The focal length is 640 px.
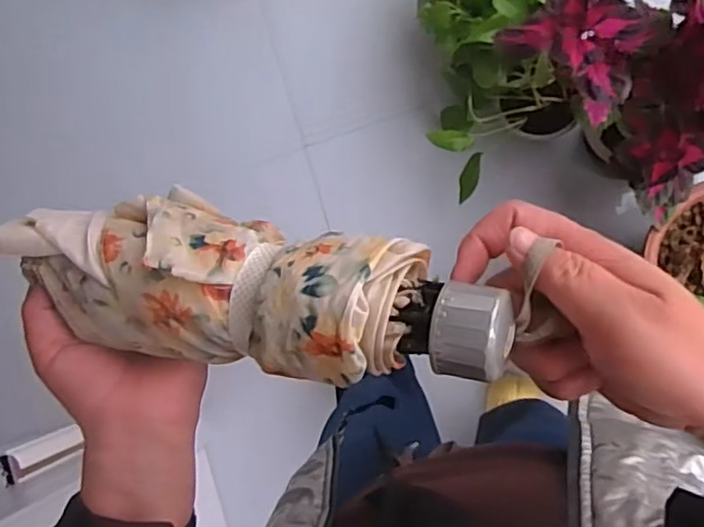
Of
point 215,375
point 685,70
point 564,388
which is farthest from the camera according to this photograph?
point 215,375

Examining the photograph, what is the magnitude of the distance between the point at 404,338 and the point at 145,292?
119 mm

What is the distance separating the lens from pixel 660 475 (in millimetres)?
363

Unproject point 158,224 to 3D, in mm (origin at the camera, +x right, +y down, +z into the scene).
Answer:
(-89, -18, 292)

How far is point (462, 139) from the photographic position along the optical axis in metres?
1.17

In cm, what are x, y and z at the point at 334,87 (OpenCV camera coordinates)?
(-4.0, -39.0, 143.3)

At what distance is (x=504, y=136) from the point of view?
46.58 inches

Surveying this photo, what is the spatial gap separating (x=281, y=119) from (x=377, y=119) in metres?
0.21

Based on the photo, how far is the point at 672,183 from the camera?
103.1 centimetres

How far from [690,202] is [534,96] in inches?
12.63

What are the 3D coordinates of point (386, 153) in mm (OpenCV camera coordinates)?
(71, -231, 1365)

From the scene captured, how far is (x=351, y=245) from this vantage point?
273 millimetres

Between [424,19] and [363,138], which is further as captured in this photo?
[363,138]

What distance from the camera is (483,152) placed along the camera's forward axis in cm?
118.5

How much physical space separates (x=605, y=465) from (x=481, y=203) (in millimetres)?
896

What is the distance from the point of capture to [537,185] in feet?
4.15

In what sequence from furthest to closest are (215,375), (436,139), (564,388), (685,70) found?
(215,375)
(436,139)
(685,70)
(564,388)

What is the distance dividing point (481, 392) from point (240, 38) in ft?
2.96

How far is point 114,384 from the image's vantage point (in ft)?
1.01

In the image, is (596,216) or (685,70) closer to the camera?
(685,70)

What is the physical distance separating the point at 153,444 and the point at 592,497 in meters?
0.24

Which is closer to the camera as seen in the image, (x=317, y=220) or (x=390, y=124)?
(x=317, y=220)

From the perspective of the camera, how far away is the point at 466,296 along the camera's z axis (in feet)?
0.82
